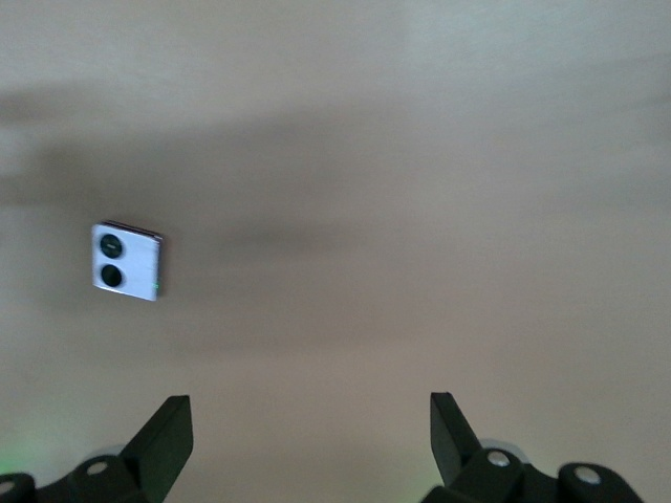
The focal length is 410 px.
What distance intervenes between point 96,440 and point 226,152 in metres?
0.52

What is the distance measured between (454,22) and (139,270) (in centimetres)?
41.5

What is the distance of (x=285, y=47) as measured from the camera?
1.224 ft

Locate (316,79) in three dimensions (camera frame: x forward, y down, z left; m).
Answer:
(0.381, -0.164, 0.021)

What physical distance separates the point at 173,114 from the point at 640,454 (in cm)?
69.1

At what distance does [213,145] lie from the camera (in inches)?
16.42

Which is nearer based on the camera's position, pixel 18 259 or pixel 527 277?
pixel 527 277

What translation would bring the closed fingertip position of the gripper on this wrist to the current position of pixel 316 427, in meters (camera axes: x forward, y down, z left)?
(0.398, 0.182, 0.020)

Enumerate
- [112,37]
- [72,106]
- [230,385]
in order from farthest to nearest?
[230,385], [72,106], [112,37]

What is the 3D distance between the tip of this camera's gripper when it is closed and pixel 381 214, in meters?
0.29

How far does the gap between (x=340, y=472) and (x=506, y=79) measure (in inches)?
21.77

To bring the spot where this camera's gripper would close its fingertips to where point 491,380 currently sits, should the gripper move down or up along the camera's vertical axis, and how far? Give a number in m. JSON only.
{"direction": "down", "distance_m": 0.098}

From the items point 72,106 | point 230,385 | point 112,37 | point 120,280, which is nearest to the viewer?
point 112,37

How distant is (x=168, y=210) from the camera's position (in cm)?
45.3

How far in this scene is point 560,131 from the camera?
0.38 m

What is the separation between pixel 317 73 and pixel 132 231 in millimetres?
268

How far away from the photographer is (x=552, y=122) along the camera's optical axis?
14.66 inches

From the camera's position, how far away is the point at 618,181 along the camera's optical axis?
38.7 cm

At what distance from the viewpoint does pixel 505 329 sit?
0.47 m

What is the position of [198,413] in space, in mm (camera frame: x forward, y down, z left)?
(577, 230, 199)

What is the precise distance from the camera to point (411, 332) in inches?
18.97

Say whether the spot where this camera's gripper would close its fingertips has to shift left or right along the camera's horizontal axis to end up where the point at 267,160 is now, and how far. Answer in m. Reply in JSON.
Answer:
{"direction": "left", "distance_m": 0.061}

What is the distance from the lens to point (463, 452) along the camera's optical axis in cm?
11.3

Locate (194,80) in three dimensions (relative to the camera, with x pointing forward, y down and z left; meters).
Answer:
(0.393, -0.169, 0.140)

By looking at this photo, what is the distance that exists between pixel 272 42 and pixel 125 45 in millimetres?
145

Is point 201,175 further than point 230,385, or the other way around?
point 230,385

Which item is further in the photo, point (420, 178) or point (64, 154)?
point (64, 154)
